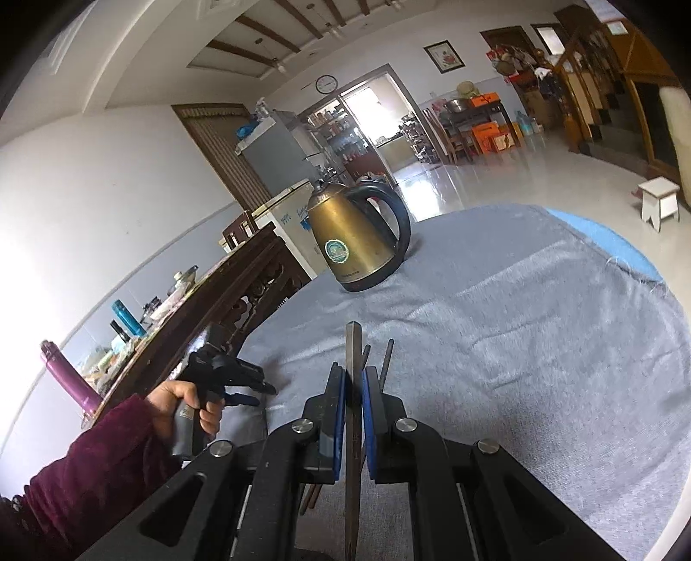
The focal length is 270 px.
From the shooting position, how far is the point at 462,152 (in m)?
3.491

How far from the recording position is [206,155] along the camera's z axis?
211.5 cm

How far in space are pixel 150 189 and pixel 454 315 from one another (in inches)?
87.30

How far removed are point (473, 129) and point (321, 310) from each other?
4.051 metres

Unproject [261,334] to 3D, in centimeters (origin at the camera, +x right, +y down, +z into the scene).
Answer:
(-23.4, 7.8, 67.0)

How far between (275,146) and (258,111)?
524mm

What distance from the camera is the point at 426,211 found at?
248.5 cm

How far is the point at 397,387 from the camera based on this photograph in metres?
0.303

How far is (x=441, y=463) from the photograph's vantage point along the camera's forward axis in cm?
6.1

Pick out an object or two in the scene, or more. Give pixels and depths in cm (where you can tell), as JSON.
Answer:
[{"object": "dark chopsticks", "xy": [387, 363], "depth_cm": 34.4}, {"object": "white stool", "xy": [659, 201]}, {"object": "carved dark wooden table", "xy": [225, 302], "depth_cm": 70.7}, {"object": "metal chopstick", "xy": [353, 345]}, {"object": "brass electric kettle", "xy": [356, 240], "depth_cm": 49.7}]

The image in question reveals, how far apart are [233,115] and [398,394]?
4010mm

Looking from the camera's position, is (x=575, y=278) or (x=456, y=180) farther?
(x=456, y=180)

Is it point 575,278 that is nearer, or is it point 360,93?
point 575,278

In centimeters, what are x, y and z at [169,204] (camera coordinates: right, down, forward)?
(-141.6, -78.4, 162.2)

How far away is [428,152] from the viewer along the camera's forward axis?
4.003 m

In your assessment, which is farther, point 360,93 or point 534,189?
point 360,93

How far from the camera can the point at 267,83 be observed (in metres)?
2.892

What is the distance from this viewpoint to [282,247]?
3.398ft
